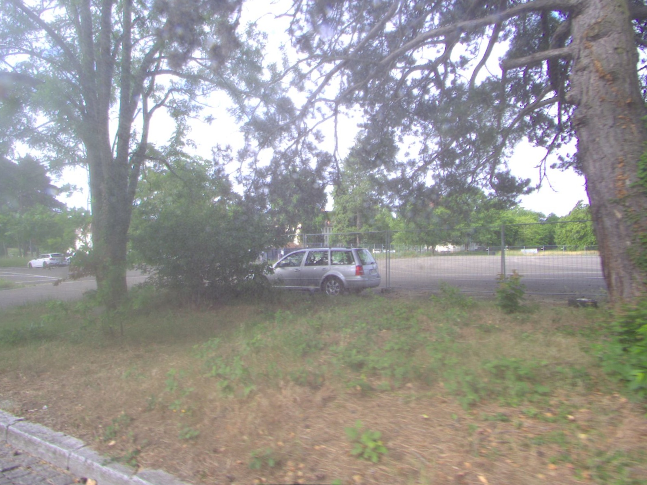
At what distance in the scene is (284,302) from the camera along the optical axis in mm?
9403

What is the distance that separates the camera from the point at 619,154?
15.9 ft

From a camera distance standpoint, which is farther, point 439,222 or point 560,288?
point 560,288

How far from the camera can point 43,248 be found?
4.52 m

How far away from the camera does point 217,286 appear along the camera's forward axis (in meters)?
9.33

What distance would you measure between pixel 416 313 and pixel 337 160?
12.7 ft

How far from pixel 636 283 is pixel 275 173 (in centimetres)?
625

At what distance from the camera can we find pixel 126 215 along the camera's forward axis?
28.7ft

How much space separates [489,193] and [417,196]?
2.11 m

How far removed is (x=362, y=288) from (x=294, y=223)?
3262mm

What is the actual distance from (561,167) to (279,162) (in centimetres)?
829

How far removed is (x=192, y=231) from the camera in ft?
26.7

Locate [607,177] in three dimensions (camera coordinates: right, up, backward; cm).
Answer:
(333, 74, -491)

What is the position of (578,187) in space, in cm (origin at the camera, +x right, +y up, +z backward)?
(681, 141, -1110)

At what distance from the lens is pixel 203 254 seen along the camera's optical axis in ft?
27.7

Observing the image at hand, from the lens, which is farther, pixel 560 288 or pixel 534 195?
pixel 560 288

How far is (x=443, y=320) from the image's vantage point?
624 cm

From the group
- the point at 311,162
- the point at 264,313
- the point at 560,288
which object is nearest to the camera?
the point at 264,313

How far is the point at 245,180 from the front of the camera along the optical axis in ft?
26.9

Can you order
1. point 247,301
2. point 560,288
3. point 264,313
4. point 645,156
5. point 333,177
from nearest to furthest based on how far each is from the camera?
1. point 645,156
2. point 264,313
3. point 247,301
4. point 333,177
5. point 560,288

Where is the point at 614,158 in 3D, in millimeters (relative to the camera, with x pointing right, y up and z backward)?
(3378, 940, -4864)

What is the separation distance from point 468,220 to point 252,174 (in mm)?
7581

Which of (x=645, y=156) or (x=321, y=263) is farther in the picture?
(x=321, y=263)
